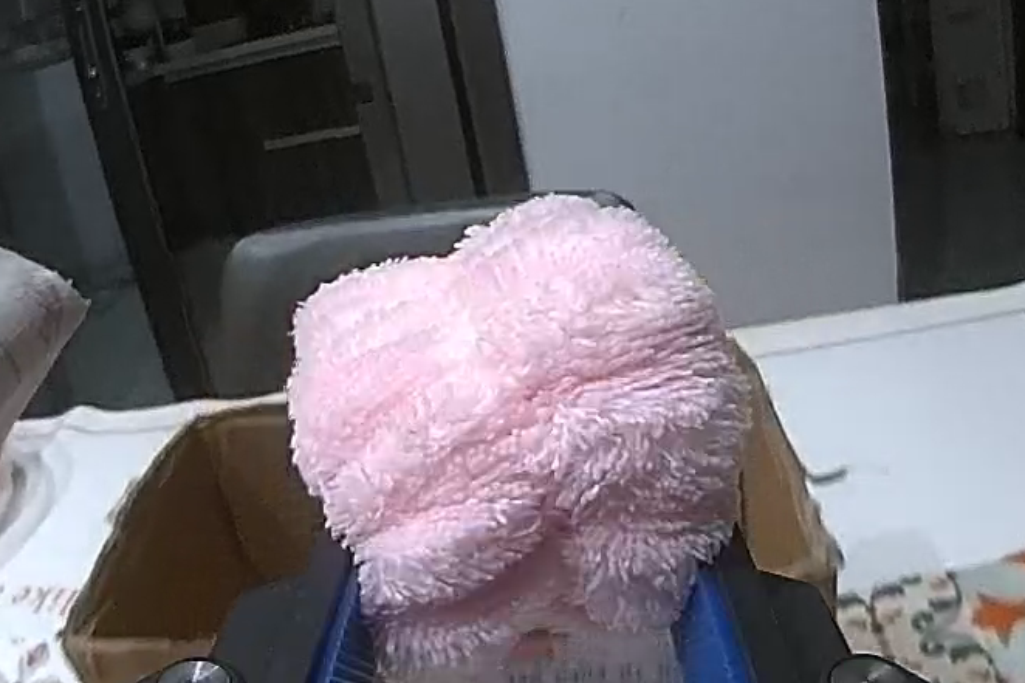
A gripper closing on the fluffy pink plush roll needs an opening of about 4.8cm.
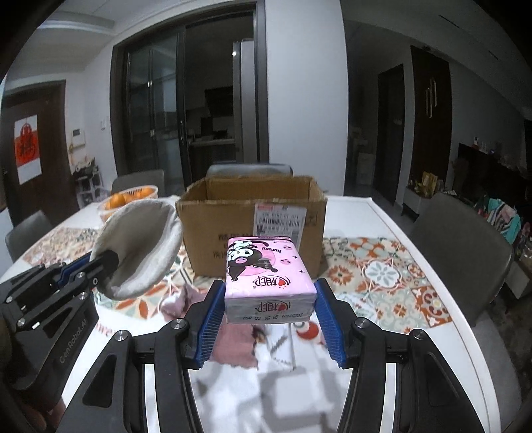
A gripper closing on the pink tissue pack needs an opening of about 4.8cm.
